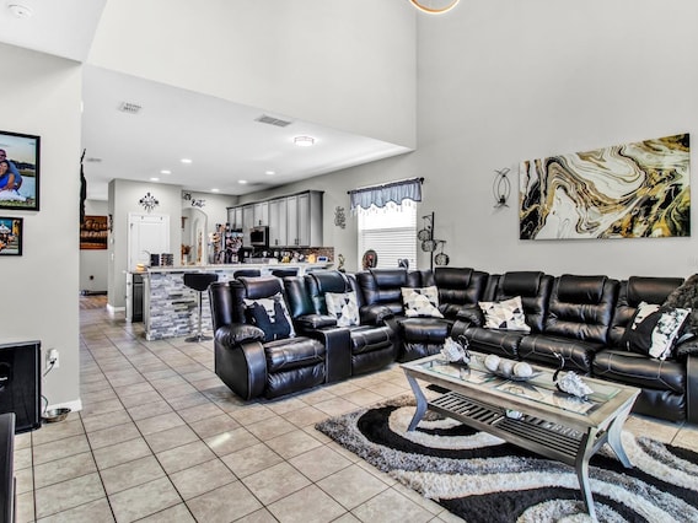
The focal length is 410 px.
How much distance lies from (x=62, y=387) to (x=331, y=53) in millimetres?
4661

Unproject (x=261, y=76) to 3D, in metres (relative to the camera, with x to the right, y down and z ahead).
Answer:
(-0.98, -2.06, 4.49)

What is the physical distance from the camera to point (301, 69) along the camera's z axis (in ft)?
16.0

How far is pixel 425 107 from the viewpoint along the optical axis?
6.16 metres

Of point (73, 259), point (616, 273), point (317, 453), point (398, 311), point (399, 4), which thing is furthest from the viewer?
point (399, 4)

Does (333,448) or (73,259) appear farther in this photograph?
(73,259)

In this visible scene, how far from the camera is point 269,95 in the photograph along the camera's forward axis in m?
4.56

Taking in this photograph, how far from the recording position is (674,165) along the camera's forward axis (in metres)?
3.90

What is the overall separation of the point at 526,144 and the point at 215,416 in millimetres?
4598

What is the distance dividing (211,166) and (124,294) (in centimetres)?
334

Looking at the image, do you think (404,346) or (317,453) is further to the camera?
(404,346)

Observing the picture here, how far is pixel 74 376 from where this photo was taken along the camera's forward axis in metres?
3.28

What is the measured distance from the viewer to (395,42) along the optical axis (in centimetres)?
604

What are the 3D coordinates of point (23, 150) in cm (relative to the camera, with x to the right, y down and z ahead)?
(-245, -84, 302)

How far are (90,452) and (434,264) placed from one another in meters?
4.71

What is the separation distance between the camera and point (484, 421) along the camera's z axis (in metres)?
2.76

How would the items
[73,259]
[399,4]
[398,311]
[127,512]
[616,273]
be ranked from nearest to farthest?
[127,512] → [73,259] → [616,273] → [398,311] → [399,4]

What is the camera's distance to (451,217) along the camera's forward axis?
19.2ft

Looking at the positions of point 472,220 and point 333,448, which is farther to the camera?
point 472,220

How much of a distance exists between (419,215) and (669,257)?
3143 mm

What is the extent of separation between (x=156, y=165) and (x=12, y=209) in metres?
4.32

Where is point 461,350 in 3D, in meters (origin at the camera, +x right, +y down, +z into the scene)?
(0.84, 0.67, 3.06)

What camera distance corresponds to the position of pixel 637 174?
13.6ft
